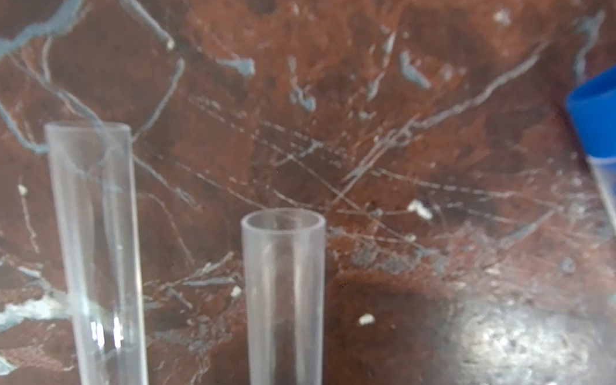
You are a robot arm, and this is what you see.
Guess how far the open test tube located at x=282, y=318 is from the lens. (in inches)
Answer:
About 3.4 in
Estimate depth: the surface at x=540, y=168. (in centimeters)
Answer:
About 7.6 cm
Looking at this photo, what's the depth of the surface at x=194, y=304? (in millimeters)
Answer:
About 90 mm
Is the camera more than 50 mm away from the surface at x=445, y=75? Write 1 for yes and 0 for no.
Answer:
1
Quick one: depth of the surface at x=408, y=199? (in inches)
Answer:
About 3.1 in
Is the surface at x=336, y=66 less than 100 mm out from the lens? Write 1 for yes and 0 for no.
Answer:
1
